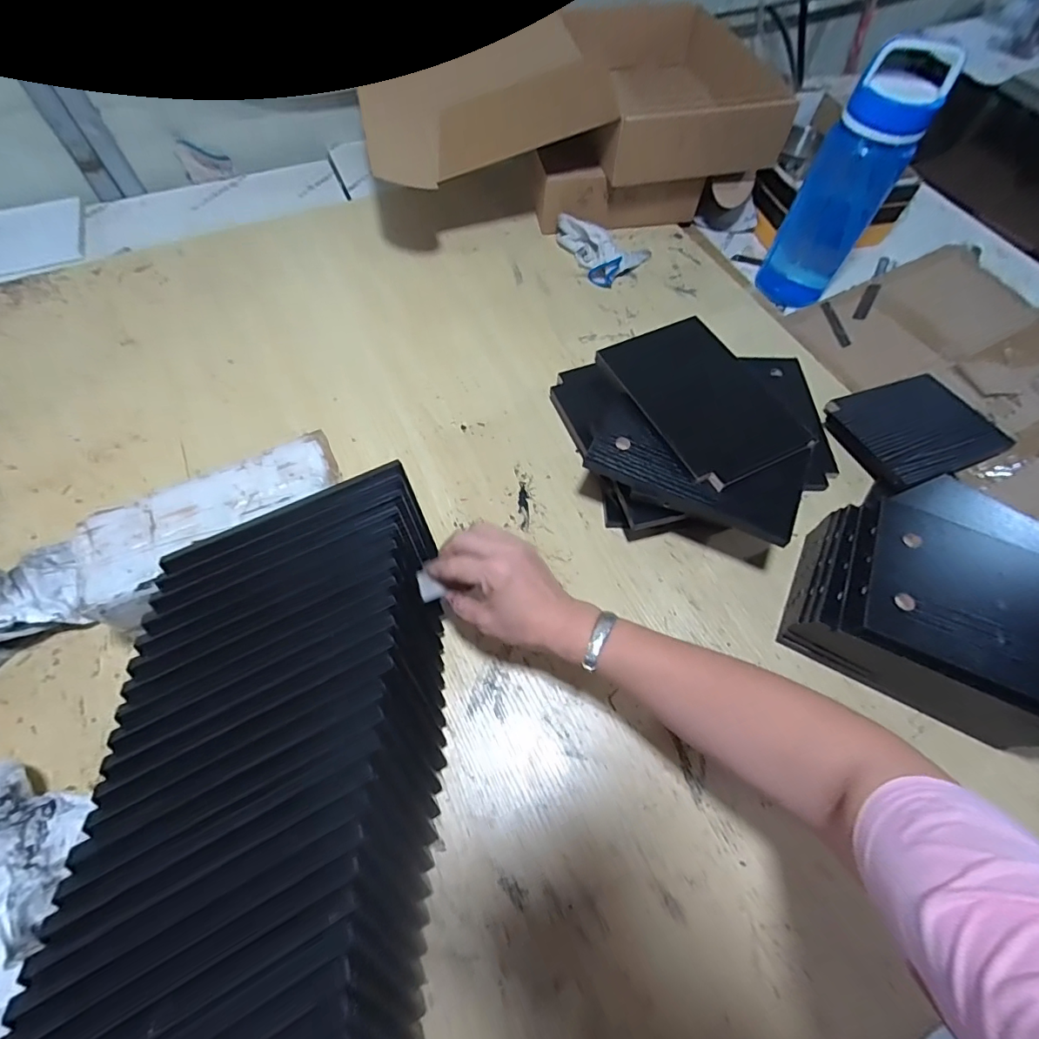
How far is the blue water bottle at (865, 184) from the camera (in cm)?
64.3
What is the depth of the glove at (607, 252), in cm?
73.0
